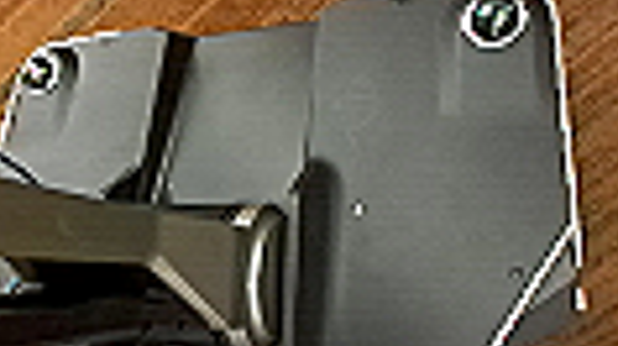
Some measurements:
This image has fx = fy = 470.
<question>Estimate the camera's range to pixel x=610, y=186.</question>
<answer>Roughly 61.3 cm.</answer>
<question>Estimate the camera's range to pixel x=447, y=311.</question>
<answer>Roughly 37.8 cm.</answer>
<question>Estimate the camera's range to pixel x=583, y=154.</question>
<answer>Roughly 62.6 cm.</answer>
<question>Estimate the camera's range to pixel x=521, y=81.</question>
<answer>Roughly 42.4 cm.</answer>
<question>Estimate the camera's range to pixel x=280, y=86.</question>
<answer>Roughly 52.0 cm.</answer>
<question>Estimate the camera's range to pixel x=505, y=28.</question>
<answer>Roughly 43.4 cm.</answer>
